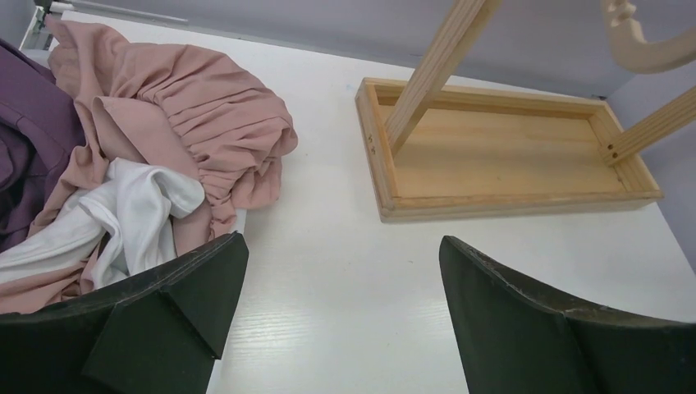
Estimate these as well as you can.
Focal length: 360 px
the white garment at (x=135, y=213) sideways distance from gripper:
left 177 mm
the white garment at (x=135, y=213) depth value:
295 mm
